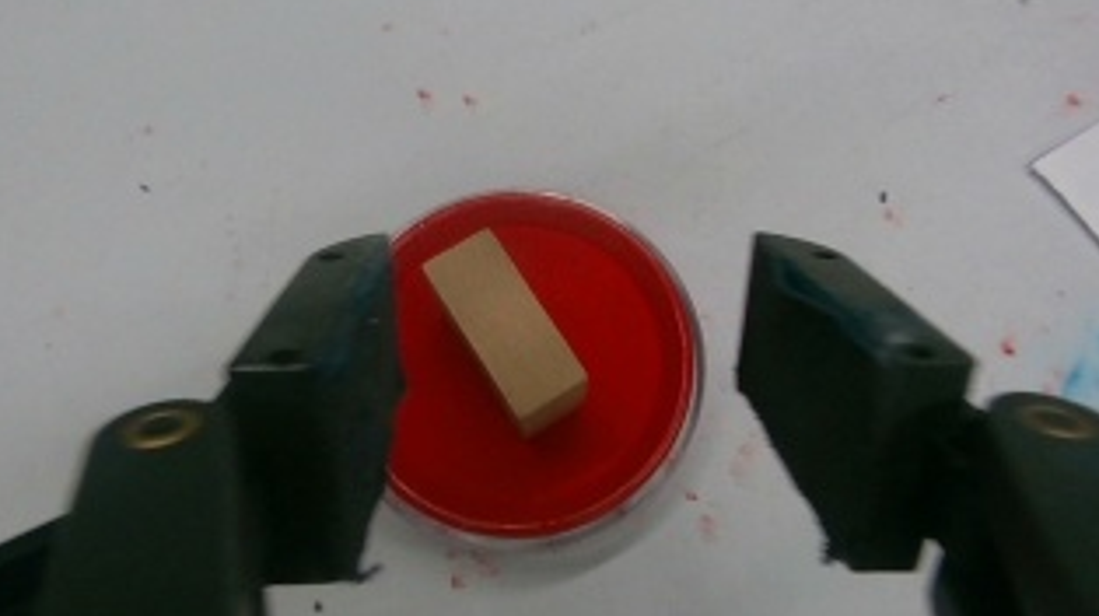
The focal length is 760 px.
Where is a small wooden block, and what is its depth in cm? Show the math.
Pixel: (502, 330)
Endpoints: (474, 352), (542, 309)
Apparent size = √((542 − 474)² + (352 − 309)²) = 80 px
Real size ≈ 1.5 cm
Depth = focal length × real size / apparent size = 760 × 1.5 / 80 = 14.2 cm
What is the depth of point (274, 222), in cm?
18.8
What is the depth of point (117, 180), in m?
0.191
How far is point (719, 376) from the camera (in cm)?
17.5
